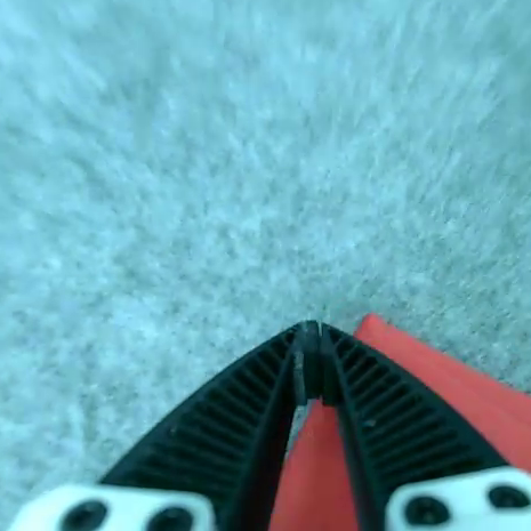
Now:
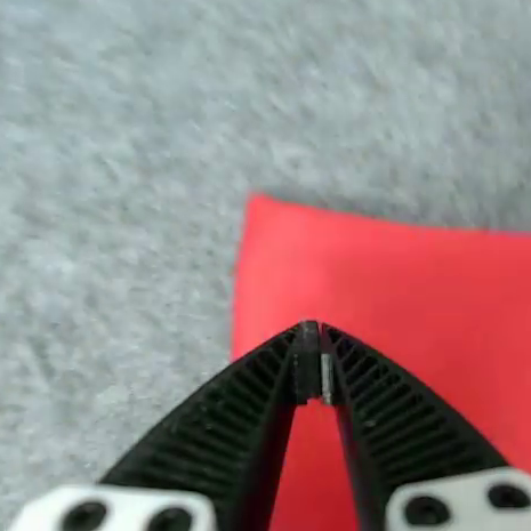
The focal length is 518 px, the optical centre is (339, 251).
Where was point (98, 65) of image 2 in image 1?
[257, 139]
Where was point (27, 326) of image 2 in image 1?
[85, 383]
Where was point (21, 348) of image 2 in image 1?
[70, 405]
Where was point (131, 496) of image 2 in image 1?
on the gripper
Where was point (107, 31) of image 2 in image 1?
[279, 108]
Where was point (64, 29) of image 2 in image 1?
[236, 92]
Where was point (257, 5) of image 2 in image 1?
[430, 128]
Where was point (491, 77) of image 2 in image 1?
out of view
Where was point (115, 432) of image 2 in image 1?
hidden
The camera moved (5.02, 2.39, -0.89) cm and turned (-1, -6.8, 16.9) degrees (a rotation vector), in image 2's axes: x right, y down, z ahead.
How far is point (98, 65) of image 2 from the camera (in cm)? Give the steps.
In image 1: (257, 139)
Lens distortion: small
Corrected for the turn = (257, 139) rotated by (1, 6.8, -16.9) degrees = (288, 151)
Disparity in x = 288 - 98 = 190 px
Pixels from centre = 288 - 339 = -51 px
Depth = (focal length * move right - pixels from centre * move ahead) / disparity = (518 * 5.02 - (-51) * (-0.89)) / 190 = (2600.36 - 45.39) / 190 = 2554.97 / 190 = 13.4 cm
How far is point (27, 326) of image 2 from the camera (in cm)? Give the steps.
In image 1: (85, 383)
Lens distortion: small
Corrected for the turn = (85, 383) rotated by (1, 6.8, -16.9) degrees = (202, 424)
Disparity in x = 202 - 27 = 175 px
Pixels from centre = 202 - 339 = -137 px
Depth = (focal length * move right - pixels from centre * move ahead) / disparity = (518 * 5.02 - (-137) * (-0.89)) / 175 = (2600.36 - 121.93) / 175 = 2478.43 / 175 = 14.2 cm
